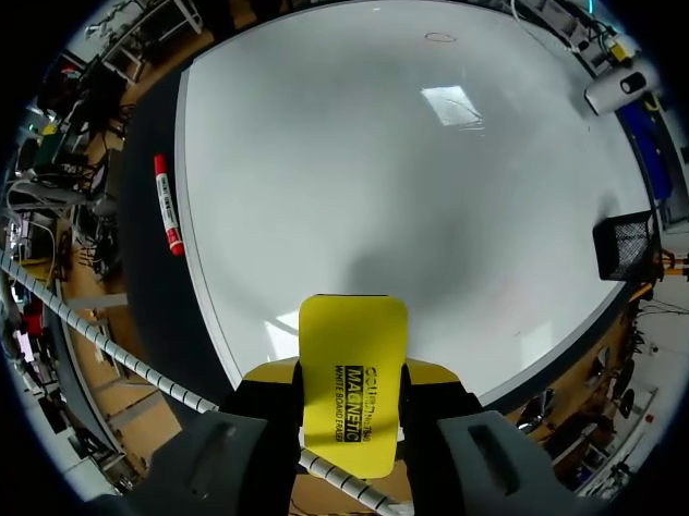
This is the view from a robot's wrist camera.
nearer the camera, pixel (x=462, y=180) or pixel (x=415, y=383):
pixel (x=415, y=383)
camera depth of pixel (x=434, y=124) (m):
0.18
pixel (x=418, y=304) ↔ pixel (x=415, y=383) distance (m):
0.11
